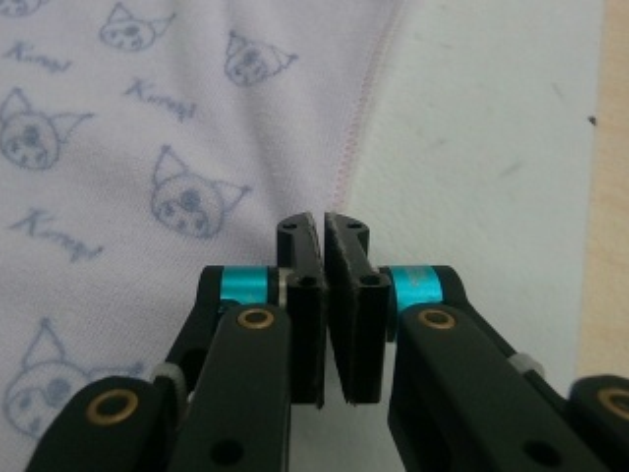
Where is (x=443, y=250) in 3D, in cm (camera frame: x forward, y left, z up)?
(12.1, -3.5, -0.4)

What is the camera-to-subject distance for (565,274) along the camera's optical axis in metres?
0.12

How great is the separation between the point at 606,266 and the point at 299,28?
133mm

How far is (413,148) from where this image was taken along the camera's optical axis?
0.451 feet

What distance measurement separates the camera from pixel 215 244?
101 millimetres

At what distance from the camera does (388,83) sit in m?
0.15

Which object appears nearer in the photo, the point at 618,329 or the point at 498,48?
the point at 618,329

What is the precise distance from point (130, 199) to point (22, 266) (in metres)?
0.03

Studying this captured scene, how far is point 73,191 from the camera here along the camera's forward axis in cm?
10.6

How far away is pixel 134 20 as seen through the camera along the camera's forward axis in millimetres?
159

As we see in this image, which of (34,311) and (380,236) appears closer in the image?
(34,311)

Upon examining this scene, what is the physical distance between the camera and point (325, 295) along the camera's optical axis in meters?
0.08

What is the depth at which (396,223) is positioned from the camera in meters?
0.12

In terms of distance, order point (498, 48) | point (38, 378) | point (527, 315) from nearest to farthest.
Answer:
point (38, 378), point (527, 315), point (498, 48)

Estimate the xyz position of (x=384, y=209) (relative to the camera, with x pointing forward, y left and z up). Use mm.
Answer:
(126, -20, 8)

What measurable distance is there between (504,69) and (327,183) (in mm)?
85

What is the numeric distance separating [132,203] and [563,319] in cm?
11.4
